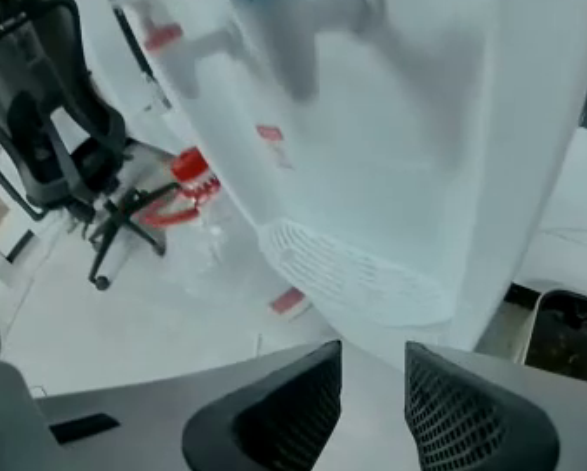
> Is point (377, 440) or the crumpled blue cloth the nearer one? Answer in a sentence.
This photo doesn't show any crumpled blue cloth.
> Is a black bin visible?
Yes
